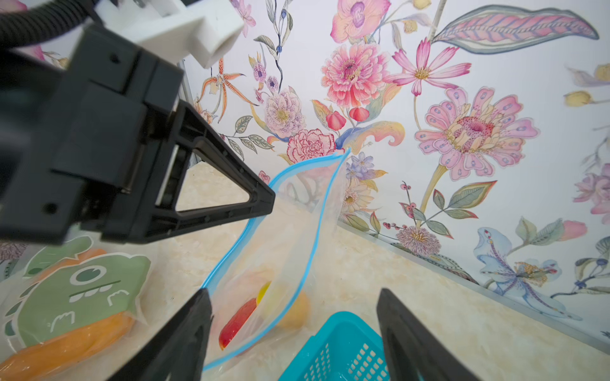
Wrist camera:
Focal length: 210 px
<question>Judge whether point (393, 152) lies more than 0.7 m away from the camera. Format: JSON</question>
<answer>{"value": false}</answer>
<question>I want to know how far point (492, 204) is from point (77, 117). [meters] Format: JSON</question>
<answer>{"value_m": 0.537}</answer>
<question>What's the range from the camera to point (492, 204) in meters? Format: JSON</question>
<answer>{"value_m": 0.389}</answer>
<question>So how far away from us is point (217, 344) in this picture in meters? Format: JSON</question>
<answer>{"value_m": 0.277}</answer>
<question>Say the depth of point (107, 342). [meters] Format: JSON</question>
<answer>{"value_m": 0.324}</answer>
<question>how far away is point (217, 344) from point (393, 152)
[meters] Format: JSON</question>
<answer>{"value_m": 0.419}</answer>
